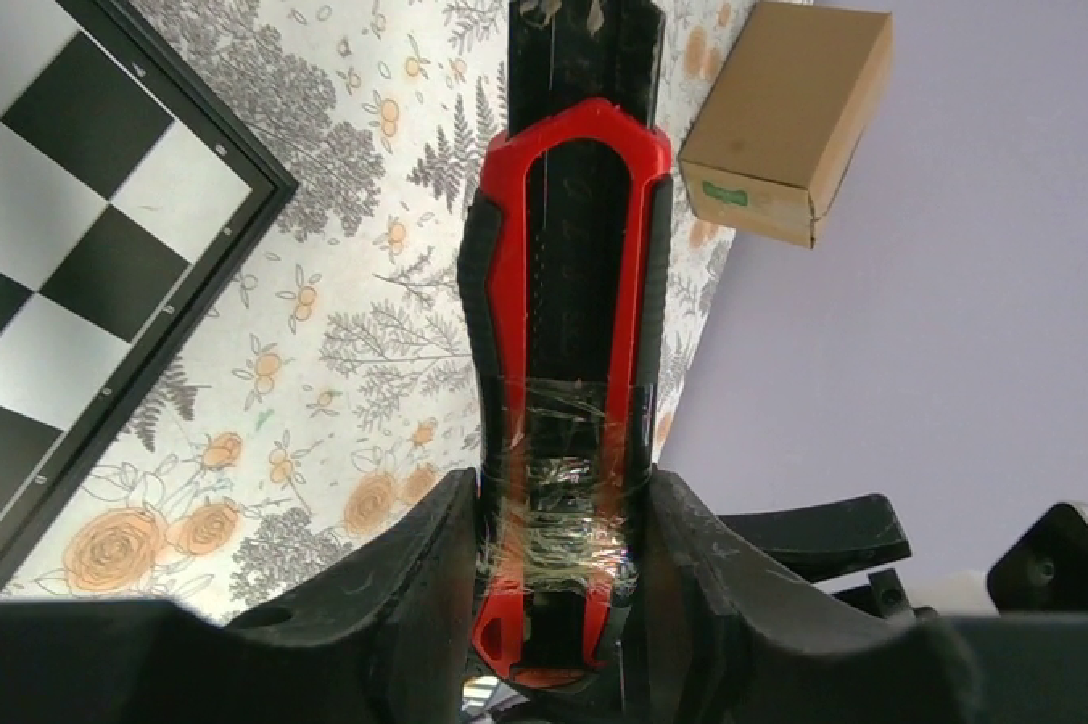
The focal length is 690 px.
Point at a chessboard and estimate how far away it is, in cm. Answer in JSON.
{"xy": [94, 192], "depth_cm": 21.6}
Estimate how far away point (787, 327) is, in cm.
79.7
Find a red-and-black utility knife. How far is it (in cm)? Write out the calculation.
Pixel: (562, 264)
Edge pixels: (471, 336), (660, 348)
Apparent size = √((660 − 471)² + (348 − 336)²) = 189 px
True size ≈ 3.1 cm
Depth = focal length × true size / apparent size = 690 × 3.1 / 189 = 11.3 cm
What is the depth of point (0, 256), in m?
0.201
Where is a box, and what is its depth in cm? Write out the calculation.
Pixel: (789, 105)
Edge pixels: (716, 81), (857, 143)
Apparent size = √((857 − 716)² + (143 − 81)²) = 154 px
True size ≈ 13.5 cm
Depth = focal length × true size / apparent size = 690 × 13.5 / 154 = 60.5 cm
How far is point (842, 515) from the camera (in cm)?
22.1
